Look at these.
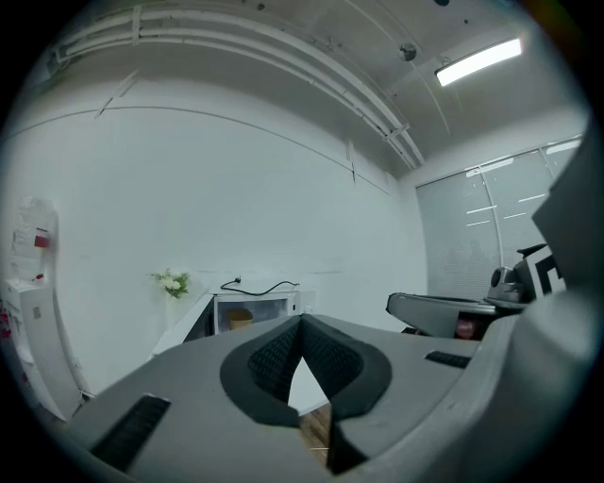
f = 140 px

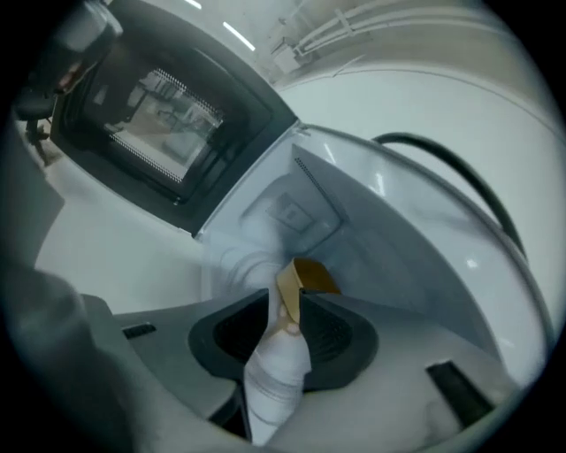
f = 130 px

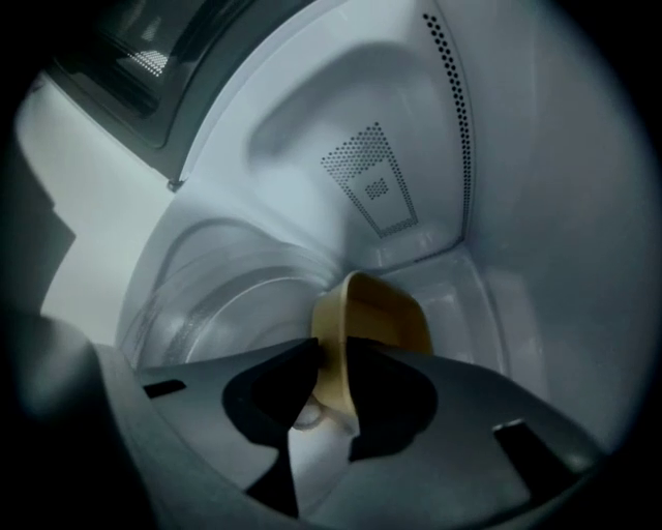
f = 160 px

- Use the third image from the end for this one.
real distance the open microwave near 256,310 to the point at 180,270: 488mm
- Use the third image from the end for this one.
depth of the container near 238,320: 618mm
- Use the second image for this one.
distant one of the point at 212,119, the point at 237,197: the point at 237,197
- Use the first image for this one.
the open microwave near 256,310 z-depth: 780mm
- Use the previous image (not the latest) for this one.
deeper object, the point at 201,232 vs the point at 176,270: the point at 201,232
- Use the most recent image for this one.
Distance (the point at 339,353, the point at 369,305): 75mm
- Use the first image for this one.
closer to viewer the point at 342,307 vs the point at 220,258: the point at 220,258
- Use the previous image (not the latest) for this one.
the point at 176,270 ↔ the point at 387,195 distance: 238mm
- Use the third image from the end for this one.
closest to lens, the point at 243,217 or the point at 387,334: the point at 387,334
